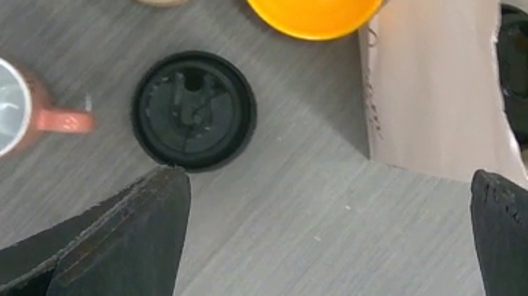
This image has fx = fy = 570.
With the gripper at the image centre, which of its sides is more likely to bump the pink handle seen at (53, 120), right or left?
Answer: left
Do you disagree or agree: the gripper isn't to the left of the pink handle in the wrist camera image.
Answer: agree
